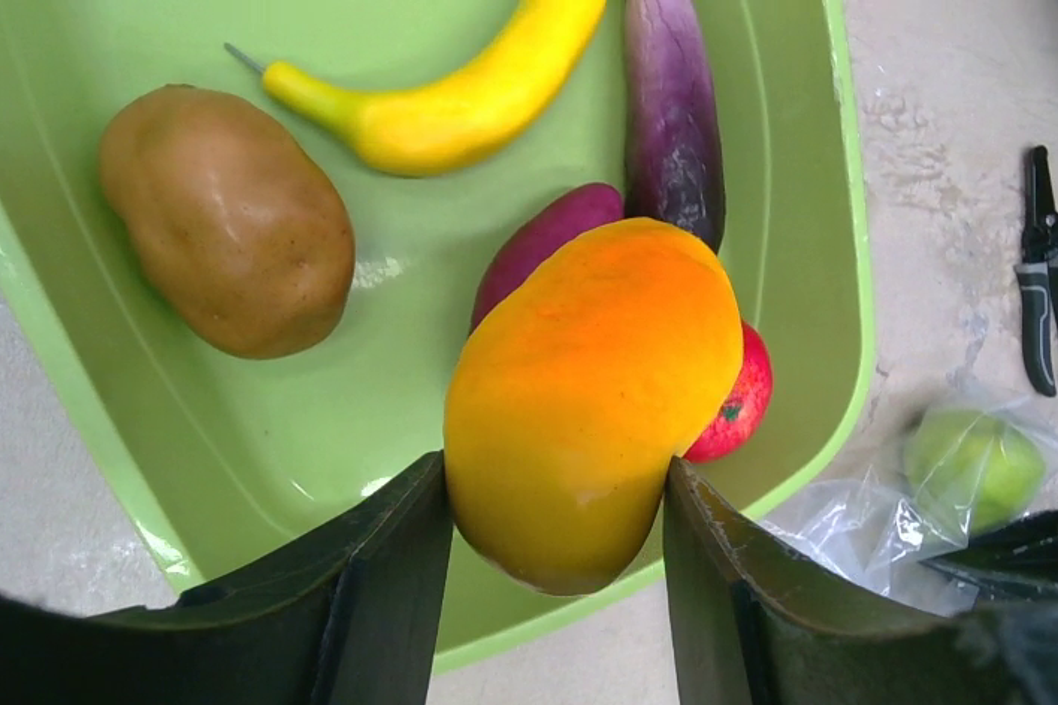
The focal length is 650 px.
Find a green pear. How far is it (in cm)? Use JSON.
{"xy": [972, 459], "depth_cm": 35.5}
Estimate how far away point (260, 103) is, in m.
0.244
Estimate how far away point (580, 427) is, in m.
0.126
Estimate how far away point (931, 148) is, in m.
0.391
